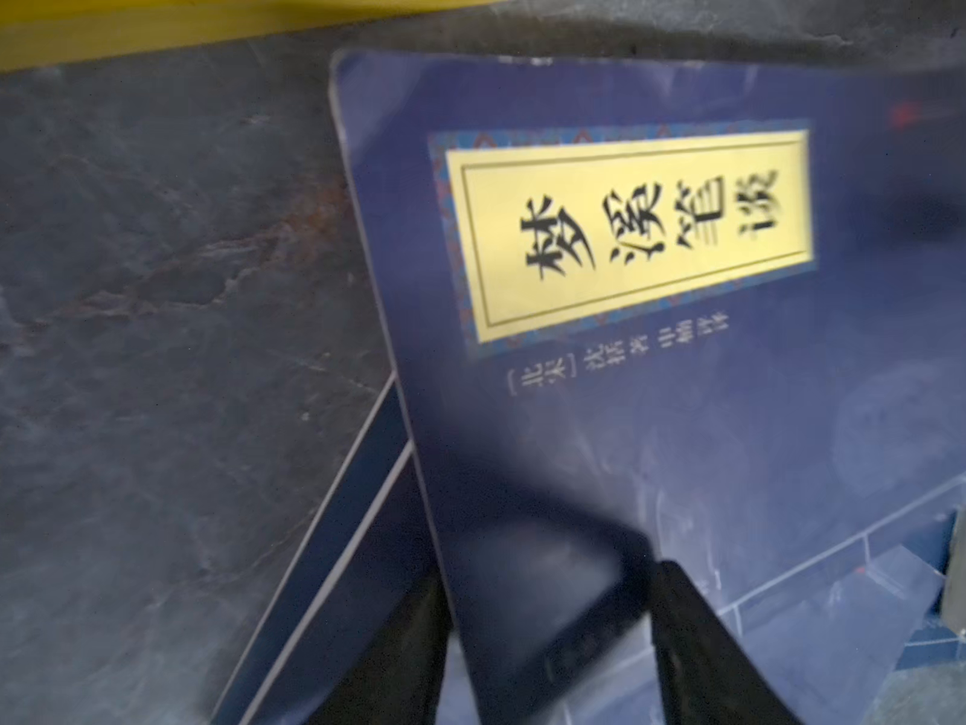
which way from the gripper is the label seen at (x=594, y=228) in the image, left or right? right
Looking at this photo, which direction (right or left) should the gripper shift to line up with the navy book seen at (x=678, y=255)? right
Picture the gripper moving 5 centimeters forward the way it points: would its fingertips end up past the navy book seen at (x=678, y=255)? yes
